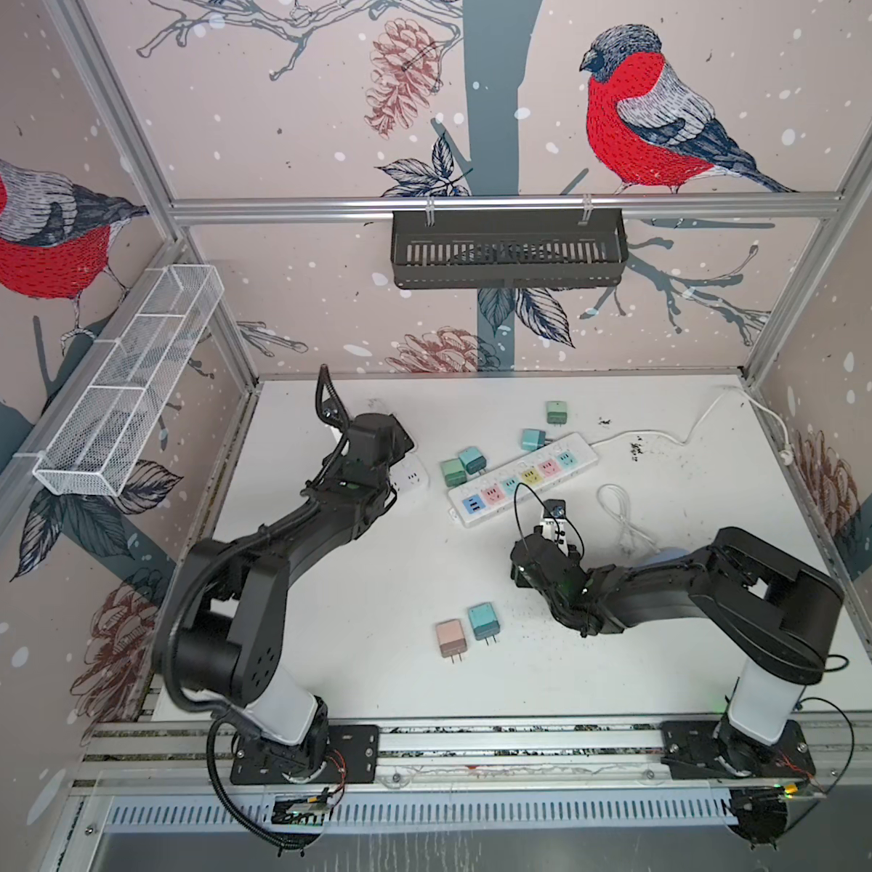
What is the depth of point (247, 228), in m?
1.001
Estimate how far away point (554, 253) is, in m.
1.075
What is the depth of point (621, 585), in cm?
63.5
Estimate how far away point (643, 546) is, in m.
0.948
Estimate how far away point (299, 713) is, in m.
0.625
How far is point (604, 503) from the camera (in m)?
1.008
